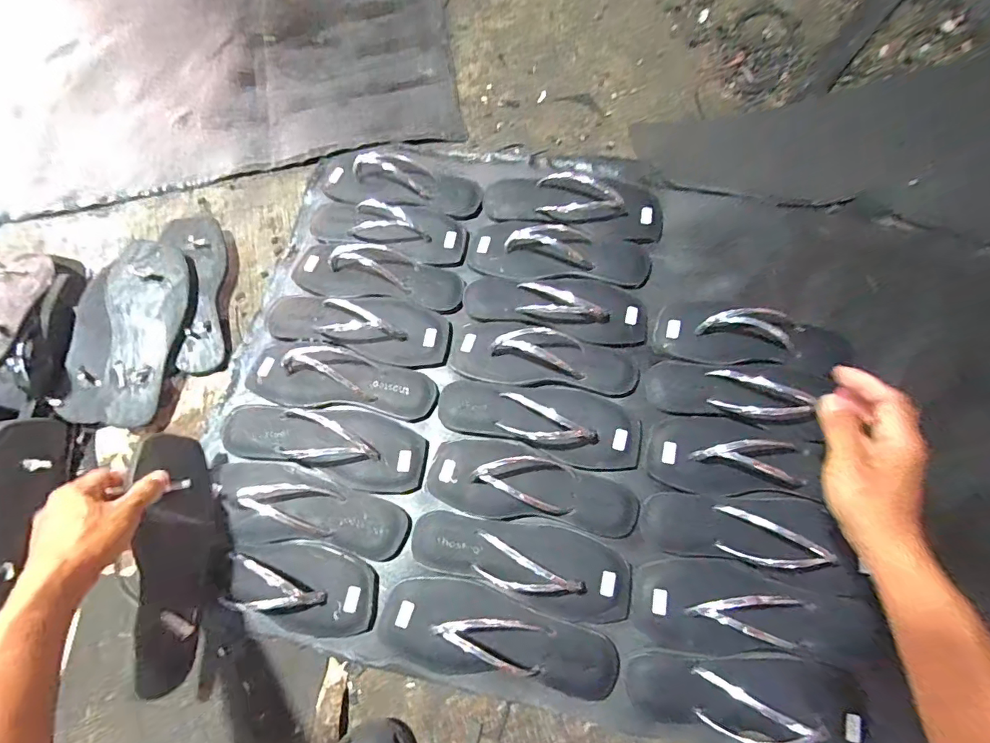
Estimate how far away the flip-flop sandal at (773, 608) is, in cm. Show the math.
Edge pixels: (633, 598), (885, 625)
Real span ≈ 26.9 cm
Apparent span = √((885 − 633)² + (625 − 598)²) = 253 px
Focal length ≈ 470 px
Depth = focal length × real span / apparent span = 470 × 26.9 / 253 = 50.0 cm
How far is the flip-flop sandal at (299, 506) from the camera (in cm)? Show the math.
Edge pixels: (222, 500), (409, 521)
Real span ≈ 21.8 cm
Apparent span = √((409 − 222)² + (521 − 500)²) = 188 px
Depth = focal length × real span / apparent span = 470 × 21.8 / 188 = 54.5 cm
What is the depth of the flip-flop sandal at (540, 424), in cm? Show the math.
Edge pixels: (443, 388), (638, 446)
Real span ≈ 24.6 cm
Apparent span = √((638 − 443)² + (446 − 388)²) = 203 px
Depth = focal length × real span / apparent span = 470 × 24.6 / 203 = 57.0 cm
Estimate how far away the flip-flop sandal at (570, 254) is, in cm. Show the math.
Edge pixels: (469, 249), (650, 261)
Real span ≈ 25.1 cm
Apparent span = √((650 − 469)² + (261 − 249)²) = 181 px
Depth = focal length × real span / apparent span = 470 × 25.1 / 181 = 65.2 cm
